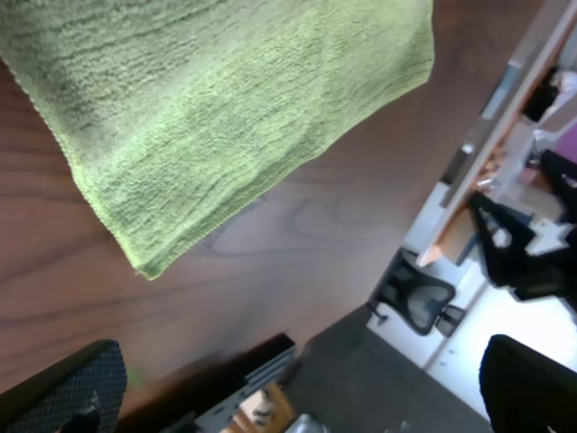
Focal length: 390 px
Q: lateral delta fingertips to the cloth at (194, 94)
(in inches) Tell me briefly.
A: Probably 1.8 inches left.
Q: From the hand camera, give the cloth's vertical offset from the gripper centerline. (in inches) Tell me briefly.
A: I'd say 1.7 inches up.
Q: Would moving the gripper 10 inches in its pointing direction leave it still before the cloth?
A: No
